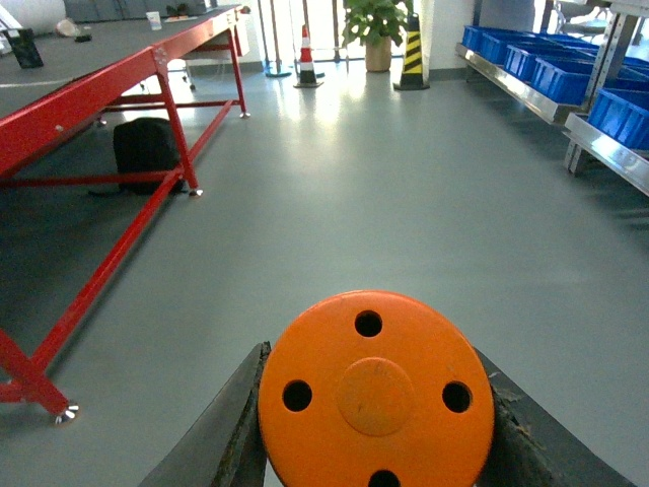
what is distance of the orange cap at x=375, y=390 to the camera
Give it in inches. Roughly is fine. 3 in
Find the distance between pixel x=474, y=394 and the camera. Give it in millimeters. 73 mm
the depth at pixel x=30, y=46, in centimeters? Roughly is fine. 155 cm
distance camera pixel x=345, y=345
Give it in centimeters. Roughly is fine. 8 cm
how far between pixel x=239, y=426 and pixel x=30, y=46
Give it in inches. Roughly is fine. 80 in
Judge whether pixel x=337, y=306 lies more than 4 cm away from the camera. Yes
